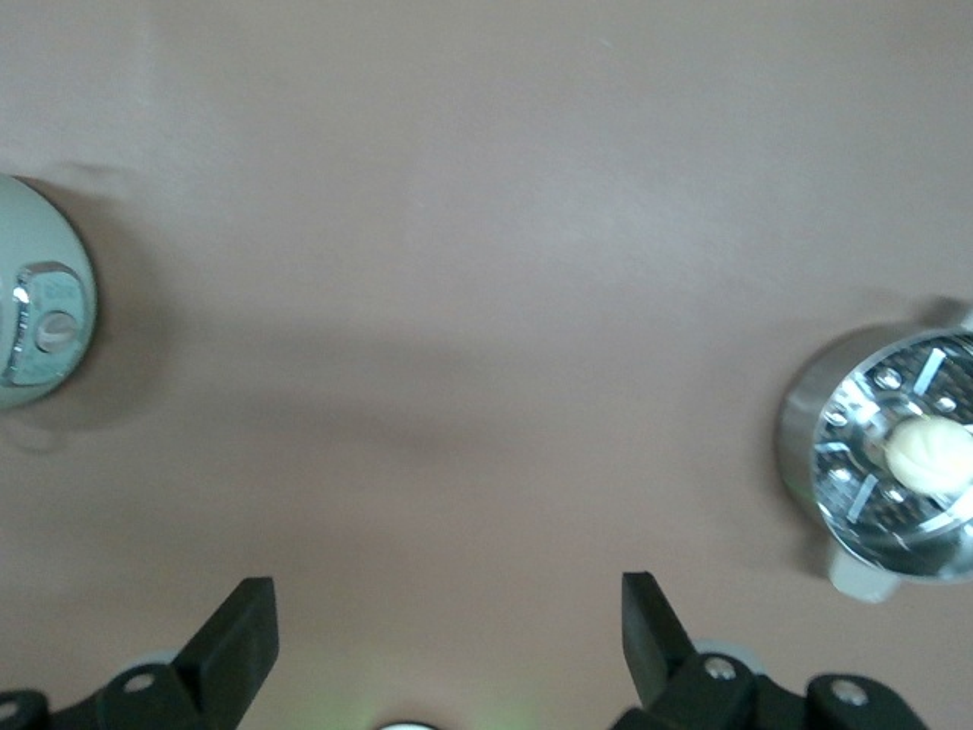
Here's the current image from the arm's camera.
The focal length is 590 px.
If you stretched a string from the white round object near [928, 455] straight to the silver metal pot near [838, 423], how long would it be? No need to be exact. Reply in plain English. The real-world distance between the white round object near [928, 455] and the silver metal pot near [838, 423] is approximately 8 cm.
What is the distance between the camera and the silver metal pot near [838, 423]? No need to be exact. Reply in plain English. The range from the camera to the silver metal pot near [838, 423] is 60 cm.
